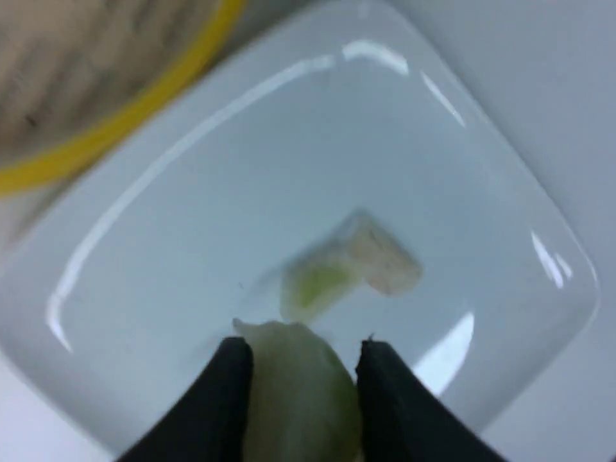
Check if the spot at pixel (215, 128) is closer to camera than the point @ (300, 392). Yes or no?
No
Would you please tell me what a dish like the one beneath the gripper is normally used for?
It is normally used for holding or serving food.
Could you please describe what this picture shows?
A dark two-fingered gripper holds a pale green object over a white, rounded-corner dish with small pale green and pinkish pieces in it, beside a yellow-rimmed round object on a white surface.
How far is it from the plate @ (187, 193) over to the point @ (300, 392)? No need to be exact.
17cm
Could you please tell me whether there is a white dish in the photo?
Yes, there is.
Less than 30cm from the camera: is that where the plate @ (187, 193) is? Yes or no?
Yes
